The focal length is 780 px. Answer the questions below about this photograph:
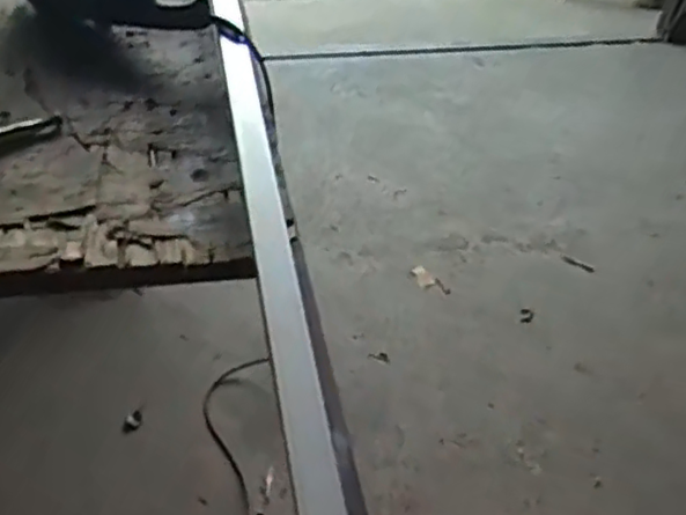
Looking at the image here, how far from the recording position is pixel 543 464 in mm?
1684

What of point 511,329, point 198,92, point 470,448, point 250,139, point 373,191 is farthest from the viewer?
point 373,191

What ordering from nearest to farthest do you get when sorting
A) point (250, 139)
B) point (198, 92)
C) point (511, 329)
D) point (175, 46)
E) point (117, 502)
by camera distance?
point (250, 139), point (198, 92), point (175, 46), point (117, 502), point (511, 329)

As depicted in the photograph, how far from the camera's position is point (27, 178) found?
969 mm

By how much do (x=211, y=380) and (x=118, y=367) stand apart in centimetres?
21.0

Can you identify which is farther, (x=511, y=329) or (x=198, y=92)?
(x=511, y=329)

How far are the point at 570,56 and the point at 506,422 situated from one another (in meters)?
1.521

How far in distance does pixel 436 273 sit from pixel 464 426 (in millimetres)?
450

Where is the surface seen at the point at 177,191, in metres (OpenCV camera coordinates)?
(-0.210, -0.084, 0.972)

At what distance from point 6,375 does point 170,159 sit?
2.972ft

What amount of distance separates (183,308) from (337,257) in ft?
1.455

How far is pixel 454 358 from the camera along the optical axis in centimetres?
186.1

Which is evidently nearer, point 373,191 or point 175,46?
point 175,46

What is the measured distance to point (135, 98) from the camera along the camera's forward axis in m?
1.085

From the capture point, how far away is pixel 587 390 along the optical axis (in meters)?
1.814

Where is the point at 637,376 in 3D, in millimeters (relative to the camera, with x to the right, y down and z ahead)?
(662, 270, 1815)

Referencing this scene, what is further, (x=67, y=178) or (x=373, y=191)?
(x=373, y=191)

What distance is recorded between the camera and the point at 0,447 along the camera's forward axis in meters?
1.559

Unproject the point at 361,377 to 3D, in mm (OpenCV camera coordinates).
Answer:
(41, 276, 1783)

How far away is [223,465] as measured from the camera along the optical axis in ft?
5.231

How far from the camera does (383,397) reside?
1760 millimetres

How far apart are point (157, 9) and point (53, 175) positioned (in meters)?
0.332

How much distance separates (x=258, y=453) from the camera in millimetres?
1616
